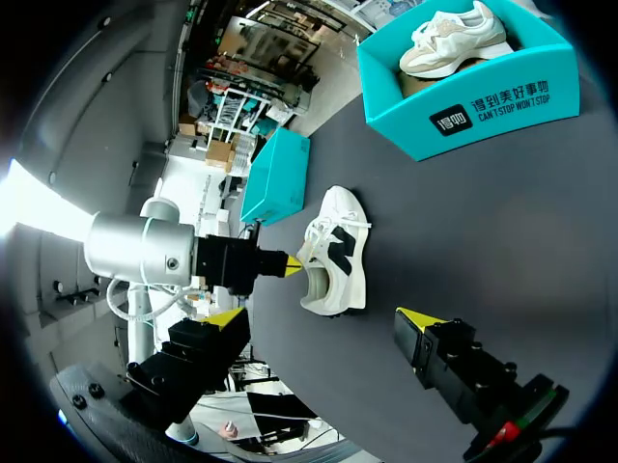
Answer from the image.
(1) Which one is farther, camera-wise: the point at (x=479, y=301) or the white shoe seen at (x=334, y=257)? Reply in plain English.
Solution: Comparing how far the point at (x=479, y=301) and the white shoe seen at (x=334, y=257) are from the camera, the farther is the white shoe seen at (x=334, y=257).
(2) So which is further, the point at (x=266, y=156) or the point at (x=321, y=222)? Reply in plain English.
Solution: Ranking the point at (x=266, y=156) and the point at (x=321, y=222) by depth, the farther comes out as the point at (x=266, y=156).
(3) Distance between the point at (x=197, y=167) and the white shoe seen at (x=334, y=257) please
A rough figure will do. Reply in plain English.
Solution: The estimated distance from the white shoe seen at (x=334, y=257) to the point at (x=197, y=167) is 201 inches.
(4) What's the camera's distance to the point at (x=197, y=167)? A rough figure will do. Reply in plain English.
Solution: In this image, the depth of the point at (x=197, y=167) is roughly 160 inches.
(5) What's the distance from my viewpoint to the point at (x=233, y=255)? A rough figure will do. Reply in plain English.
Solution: From the viewpoint of this photo, the point at (x=233, y=255) is 11 inches away.
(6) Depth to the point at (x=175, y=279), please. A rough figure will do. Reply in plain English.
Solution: The distance from the camera to the point at (x=175, y=279) is 9 inches.
